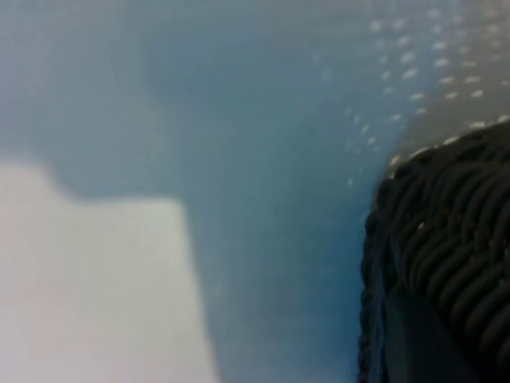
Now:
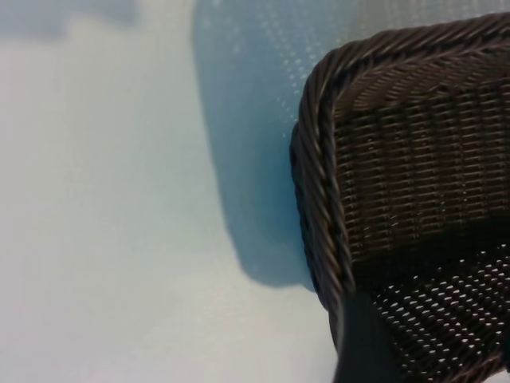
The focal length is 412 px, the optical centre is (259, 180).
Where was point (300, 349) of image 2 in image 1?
out of view
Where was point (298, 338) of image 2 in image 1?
out of view
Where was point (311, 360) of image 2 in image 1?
out of view
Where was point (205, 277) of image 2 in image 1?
out of view
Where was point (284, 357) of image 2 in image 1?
out of view
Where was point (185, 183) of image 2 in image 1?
out of view
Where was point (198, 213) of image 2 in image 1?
out of view
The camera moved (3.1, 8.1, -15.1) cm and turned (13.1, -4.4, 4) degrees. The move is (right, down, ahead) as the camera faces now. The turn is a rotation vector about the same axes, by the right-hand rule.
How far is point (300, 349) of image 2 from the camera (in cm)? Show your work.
In image 1: out of view, so can't triangulate
Depth ~ 24.5 cm
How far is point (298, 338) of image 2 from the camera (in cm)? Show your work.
In image 1: out of view, so can't triangulate
Depth ~ 24.4 cm
